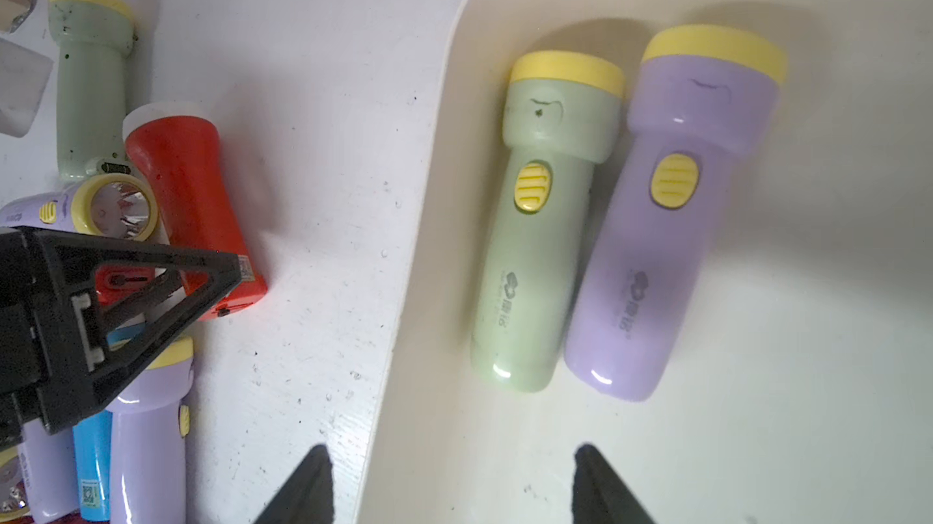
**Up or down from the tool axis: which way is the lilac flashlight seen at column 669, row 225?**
up

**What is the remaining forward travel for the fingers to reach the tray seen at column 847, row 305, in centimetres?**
6.6 cm

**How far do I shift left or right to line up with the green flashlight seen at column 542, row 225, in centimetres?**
right 3.2 cm

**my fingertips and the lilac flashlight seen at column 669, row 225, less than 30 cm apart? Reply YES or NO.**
YES

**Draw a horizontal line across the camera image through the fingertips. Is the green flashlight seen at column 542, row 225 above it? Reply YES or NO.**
YES

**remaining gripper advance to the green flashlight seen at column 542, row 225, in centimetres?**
8.4 cm

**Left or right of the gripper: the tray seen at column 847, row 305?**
right

